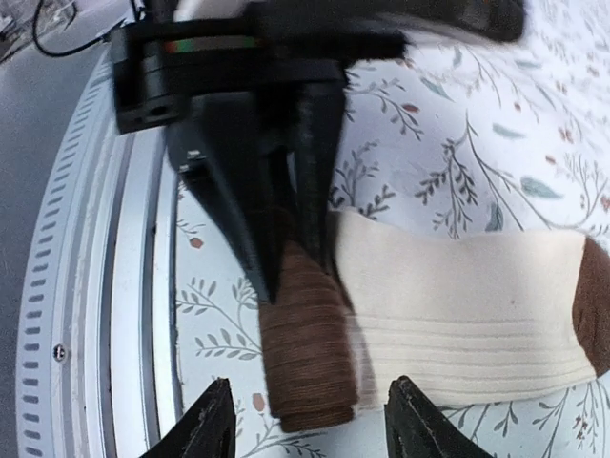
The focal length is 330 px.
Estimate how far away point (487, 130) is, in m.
0.181
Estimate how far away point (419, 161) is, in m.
0.175
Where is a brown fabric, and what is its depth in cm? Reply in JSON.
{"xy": [312, 390], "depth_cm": 10.0}
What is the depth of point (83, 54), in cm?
31.5
